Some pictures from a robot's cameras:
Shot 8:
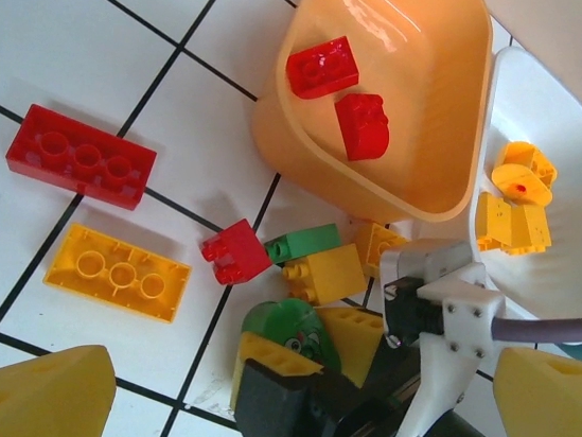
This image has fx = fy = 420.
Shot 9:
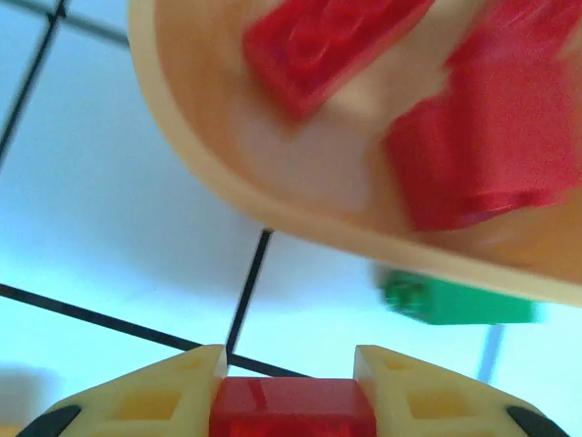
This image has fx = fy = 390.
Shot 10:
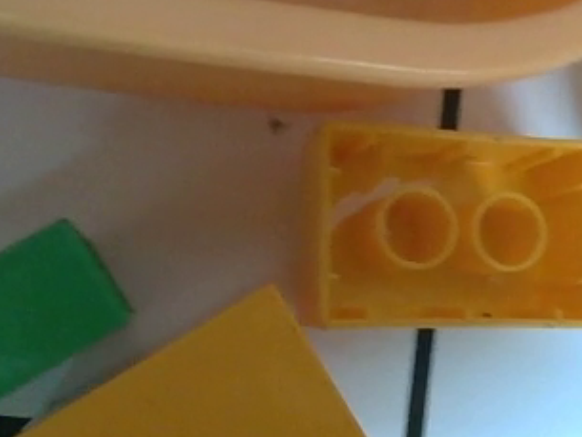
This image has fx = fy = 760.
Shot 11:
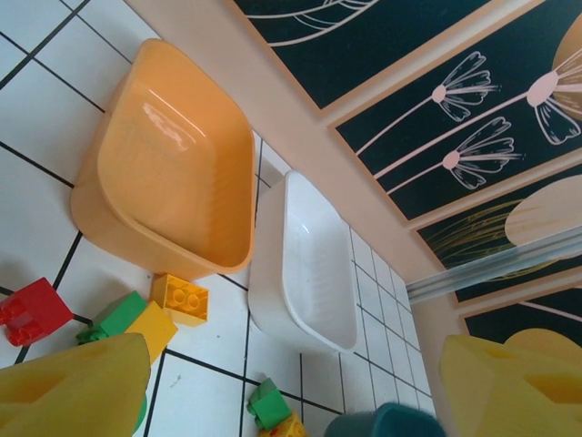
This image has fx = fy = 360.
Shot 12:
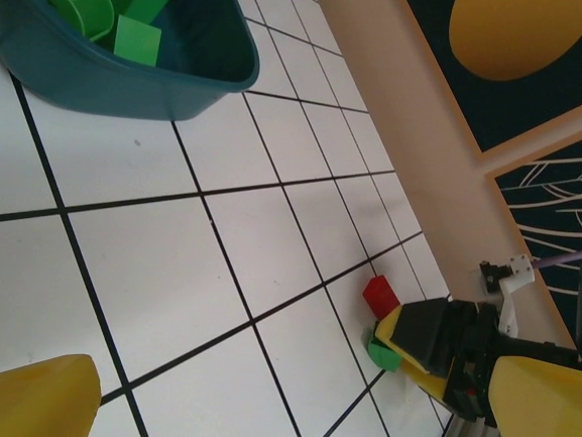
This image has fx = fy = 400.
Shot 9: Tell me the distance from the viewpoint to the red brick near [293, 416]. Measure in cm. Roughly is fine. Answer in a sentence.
The red brick near [293, 416] sits about 6 cm away.
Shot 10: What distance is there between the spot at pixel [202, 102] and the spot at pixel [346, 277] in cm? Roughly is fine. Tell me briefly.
Roughly 4 cm in a straight line.
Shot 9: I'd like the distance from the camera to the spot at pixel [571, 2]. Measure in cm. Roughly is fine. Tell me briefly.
About 15 cm.
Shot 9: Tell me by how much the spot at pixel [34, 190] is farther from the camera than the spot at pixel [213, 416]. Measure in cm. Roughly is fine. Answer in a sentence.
I'd say 7 cm.
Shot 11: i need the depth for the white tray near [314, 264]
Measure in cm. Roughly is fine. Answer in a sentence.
The depth is 57 cm.
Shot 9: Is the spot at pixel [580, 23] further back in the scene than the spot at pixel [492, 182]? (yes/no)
Yes
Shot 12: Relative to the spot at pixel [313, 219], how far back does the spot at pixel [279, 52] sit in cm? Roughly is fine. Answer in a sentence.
The spot at pixel [279, 52] is farther by 9 cm.
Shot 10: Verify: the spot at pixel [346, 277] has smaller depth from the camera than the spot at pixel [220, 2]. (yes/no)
No
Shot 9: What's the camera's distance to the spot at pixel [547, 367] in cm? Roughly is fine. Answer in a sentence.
It's roughly 16 cm from the lens.
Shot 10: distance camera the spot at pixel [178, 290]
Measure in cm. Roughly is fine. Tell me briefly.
13 cm or so.
